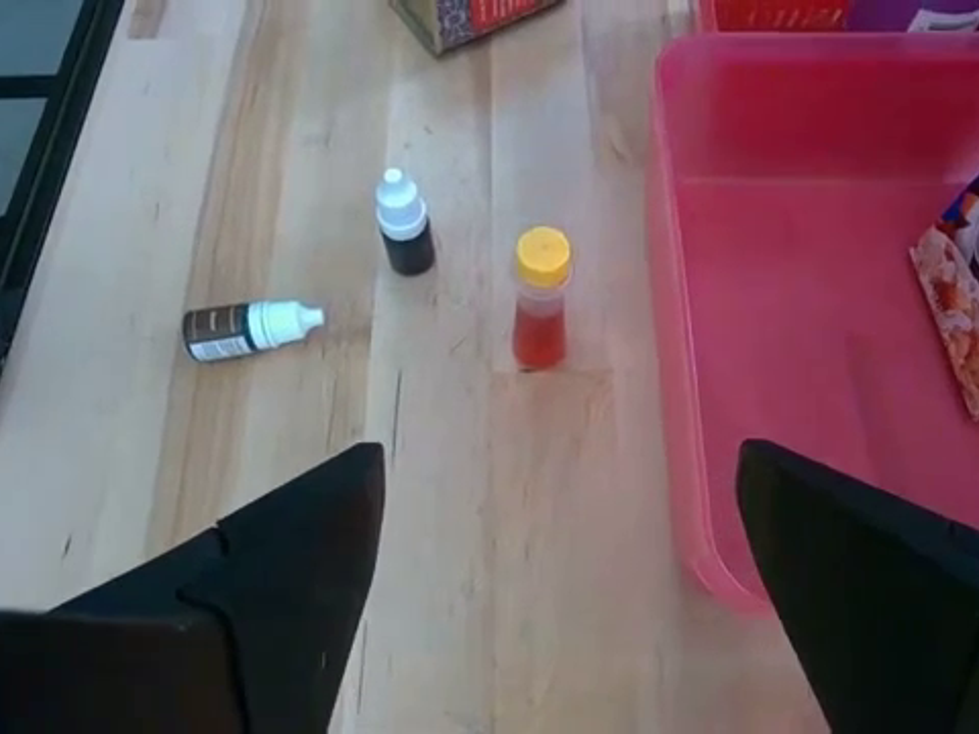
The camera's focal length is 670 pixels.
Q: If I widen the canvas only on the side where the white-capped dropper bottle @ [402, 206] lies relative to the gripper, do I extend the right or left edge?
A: Left.
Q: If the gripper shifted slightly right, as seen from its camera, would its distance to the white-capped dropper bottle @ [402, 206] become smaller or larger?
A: Larger.
